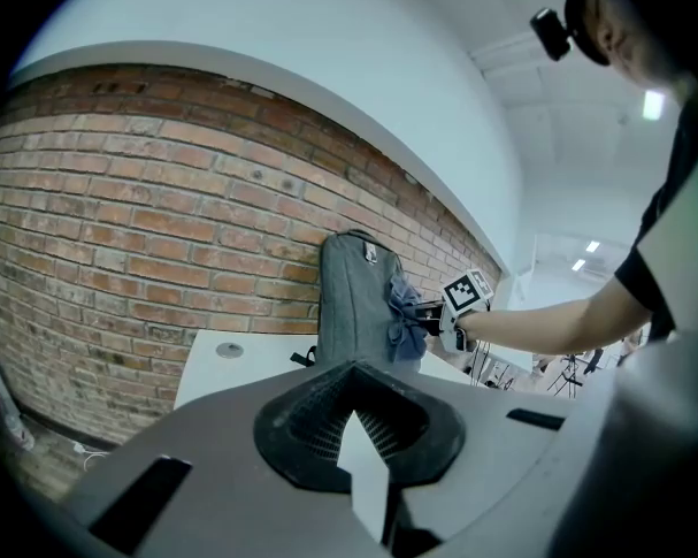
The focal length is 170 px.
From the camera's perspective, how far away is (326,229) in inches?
20.40

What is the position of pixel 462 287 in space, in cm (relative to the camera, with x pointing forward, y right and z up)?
(28.1, 20.6, -1.5)

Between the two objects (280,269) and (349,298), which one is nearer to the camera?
(349,298)

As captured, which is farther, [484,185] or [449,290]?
[484,185]

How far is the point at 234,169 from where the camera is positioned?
34.7 cm

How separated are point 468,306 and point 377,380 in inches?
10.73

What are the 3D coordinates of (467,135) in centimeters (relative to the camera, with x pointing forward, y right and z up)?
(60.3, 58.3, 71.0)

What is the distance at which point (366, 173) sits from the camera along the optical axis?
539mm

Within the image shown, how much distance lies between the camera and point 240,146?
0.34 meters

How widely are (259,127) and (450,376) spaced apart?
3.127ft

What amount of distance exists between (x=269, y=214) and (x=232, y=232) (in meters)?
0.11

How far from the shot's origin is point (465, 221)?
2.701ft

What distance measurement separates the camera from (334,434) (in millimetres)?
84

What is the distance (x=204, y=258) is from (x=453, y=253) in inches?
46.40

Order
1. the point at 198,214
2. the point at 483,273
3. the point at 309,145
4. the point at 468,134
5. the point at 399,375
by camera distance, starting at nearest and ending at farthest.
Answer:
the point at 399,375 → the point at 198,214 → the point at 309,145 → the point at 468,134 → the point at 483,273

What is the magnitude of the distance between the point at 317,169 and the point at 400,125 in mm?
283

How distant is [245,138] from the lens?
335 millimetres

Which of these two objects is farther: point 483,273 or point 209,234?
point 483,273

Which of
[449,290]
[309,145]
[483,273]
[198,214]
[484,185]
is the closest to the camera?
[449,290]

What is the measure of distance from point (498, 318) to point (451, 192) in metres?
0.56

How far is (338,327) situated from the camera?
0.34 metres

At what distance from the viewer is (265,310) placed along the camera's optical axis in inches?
18.64

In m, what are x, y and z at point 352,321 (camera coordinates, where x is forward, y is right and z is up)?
(0.341, 0.007, -0.086)
